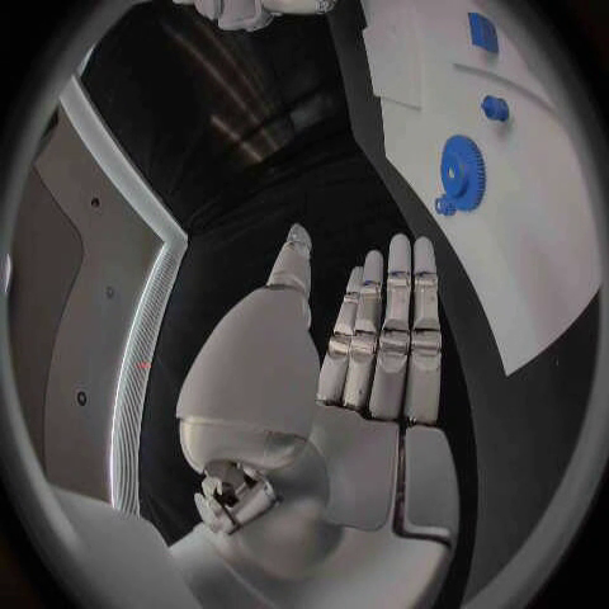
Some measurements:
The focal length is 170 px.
Depth order question: does the spot at (314, 199) come after the spot at (322, 302) going away from the camera? Return a boolean.

true

How long would a straight line from the spot at (170, 230) to the spot at (196, 254) be, in millimeters? Roughly is fine.

490 mm

How far back from the lens is the spot at (336, 261), in millimeters? Roughly is fine.

777 mm

Give me the direct distance from the spot at (367, 178) to the spot at (336, 261). (Unit: millimeters) Roughly is fine.

515 mm

What depth would a depth sensor at the camera report for the spot at (170, 230), in millimeters? Roughly is fine.

1416 mm

Along the viewing direction, how far away is the spot at (196, 254), in millimeters? Roughly is fine.

1374 mm

Depth estimate for the spot at (235, 157), please. (Unit: millimeters) Roughly is fine.

1032 mm

Distance of the spot at (367, 178) from the lens, in millimeters? Roughly is fine.

883 mm

